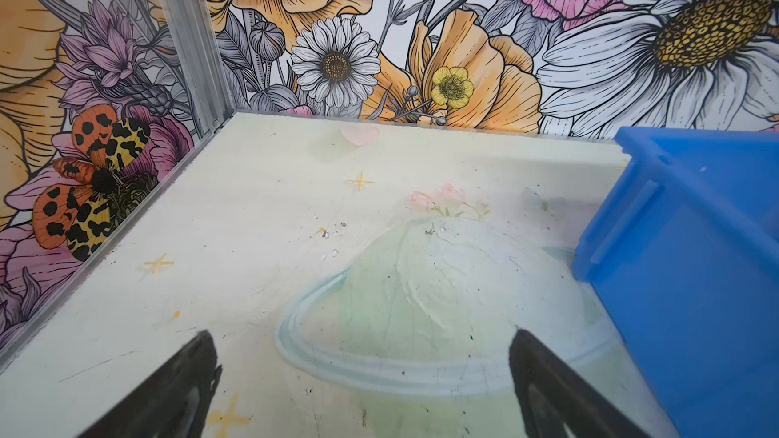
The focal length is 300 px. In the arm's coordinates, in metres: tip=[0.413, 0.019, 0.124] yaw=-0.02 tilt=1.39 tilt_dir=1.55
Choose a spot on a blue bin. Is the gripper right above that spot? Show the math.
Blue bin: at (687, 260)
Where the gripper would land: below the image
Gap right in the image ~ 0.178 m
Gap up in the image ~ 0.059 m
Image right, in the arm's axes = (cos(yaw), sin(yaw)) = (cos(-0.02), sin(-0.02)) = (1.000, -0.020)
Image up, in the arm's axes = (-sin(yaw), cos(yaw)) = (0.020, 1.000)
Move = gap right * image right + gap up * image up = 0.178 * (1.000, -0.020) + 0.059 * (0.020, 1.000) = (0.179, 0.055) m
New position = tip + move = (0.413, 0.019) + (0.179, 0.055) = (0.592, 0.074) m
Length of the move = sqrt(0.179**2 + 0.055**2) = 0.187 m
Lined up (within 0.02 m)? 0.187 >= 0.02, so no
